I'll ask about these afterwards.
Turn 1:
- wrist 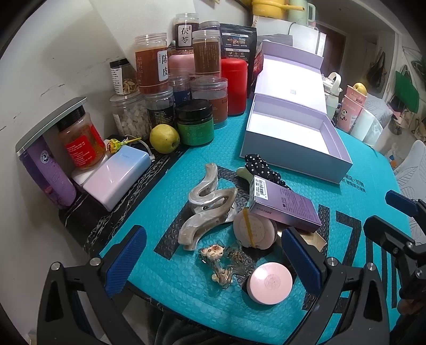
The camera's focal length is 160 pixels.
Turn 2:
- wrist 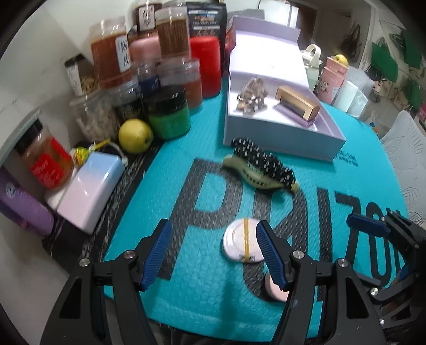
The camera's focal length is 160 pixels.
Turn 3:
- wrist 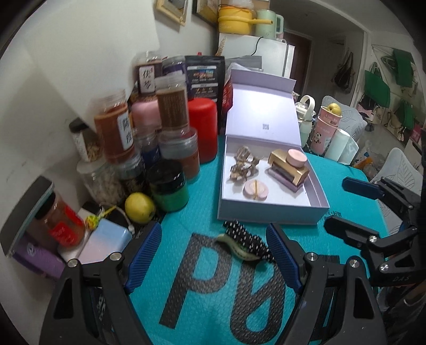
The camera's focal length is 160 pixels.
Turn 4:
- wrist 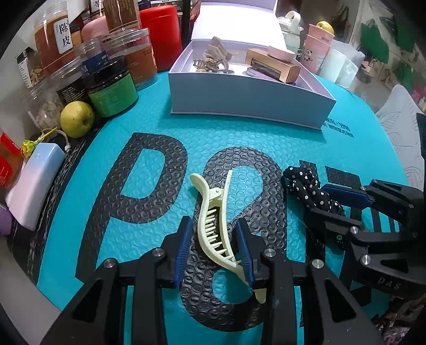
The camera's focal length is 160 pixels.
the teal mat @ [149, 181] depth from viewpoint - 0.14 m
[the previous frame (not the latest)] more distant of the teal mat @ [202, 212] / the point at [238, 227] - the teal mat @ [202, 212]
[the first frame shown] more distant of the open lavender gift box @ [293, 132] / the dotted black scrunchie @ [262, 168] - the open lavender gift box
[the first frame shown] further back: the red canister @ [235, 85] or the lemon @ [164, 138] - the red canister
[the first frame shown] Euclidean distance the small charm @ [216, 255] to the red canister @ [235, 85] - 0.37 m
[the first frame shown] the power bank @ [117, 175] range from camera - 0.23 m
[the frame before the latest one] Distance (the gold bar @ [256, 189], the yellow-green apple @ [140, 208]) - 0.24 m
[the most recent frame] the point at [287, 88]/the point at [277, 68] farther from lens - the point at [277, 68]
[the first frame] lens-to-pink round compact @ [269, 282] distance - 0.14 m
